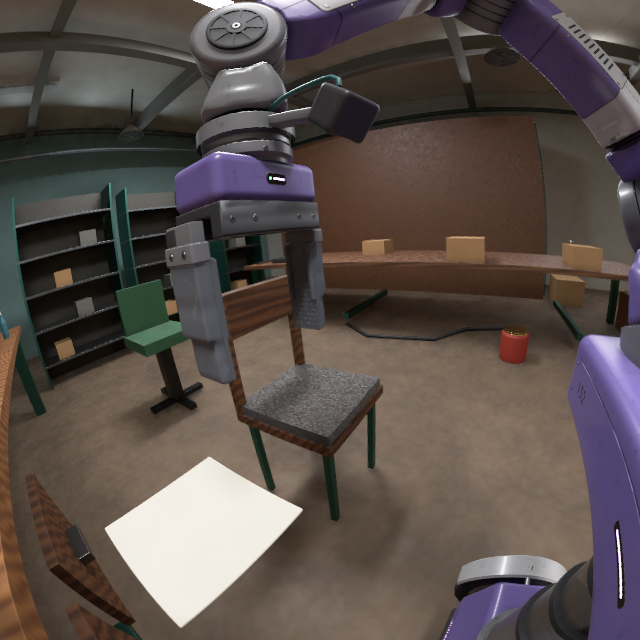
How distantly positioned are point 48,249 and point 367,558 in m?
4.21

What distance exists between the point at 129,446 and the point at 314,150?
18.649 feet

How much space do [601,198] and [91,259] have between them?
8739mm

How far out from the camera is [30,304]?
7.323 ft

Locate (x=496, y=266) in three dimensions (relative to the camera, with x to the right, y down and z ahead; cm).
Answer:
(154.0, -46.7, 218.0)

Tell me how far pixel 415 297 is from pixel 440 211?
1.52 meters

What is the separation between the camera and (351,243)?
5.37 meters

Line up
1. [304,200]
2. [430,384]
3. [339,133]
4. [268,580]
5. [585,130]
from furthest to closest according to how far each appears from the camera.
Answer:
1. [585,130]
2. [430,384]
3. [268,580]
4. [304,200]
5. [339,133]

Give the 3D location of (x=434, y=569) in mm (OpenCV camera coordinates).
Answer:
(418, 910, 722)

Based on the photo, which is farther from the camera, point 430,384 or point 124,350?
point 124,350

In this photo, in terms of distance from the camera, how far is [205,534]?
0.22 meters

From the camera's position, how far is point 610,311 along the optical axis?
2382 mm

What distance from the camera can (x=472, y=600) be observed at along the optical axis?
41.8 cm

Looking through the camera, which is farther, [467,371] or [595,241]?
[595,241]

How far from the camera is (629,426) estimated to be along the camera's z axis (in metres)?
0.11

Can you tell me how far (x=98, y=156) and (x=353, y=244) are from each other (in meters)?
5.51

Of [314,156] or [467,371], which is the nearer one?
[467,371]

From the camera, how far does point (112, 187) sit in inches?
170.39

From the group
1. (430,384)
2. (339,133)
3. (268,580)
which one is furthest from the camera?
(430,384)

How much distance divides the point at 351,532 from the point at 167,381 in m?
1.68

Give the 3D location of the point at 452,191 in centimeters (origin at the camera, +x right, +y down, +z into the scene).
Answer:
(215.6, -209.1, 406.6)

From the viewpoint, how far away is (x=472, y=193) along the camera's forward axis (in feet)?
12.79

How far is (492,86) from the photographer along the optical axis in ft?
12.20
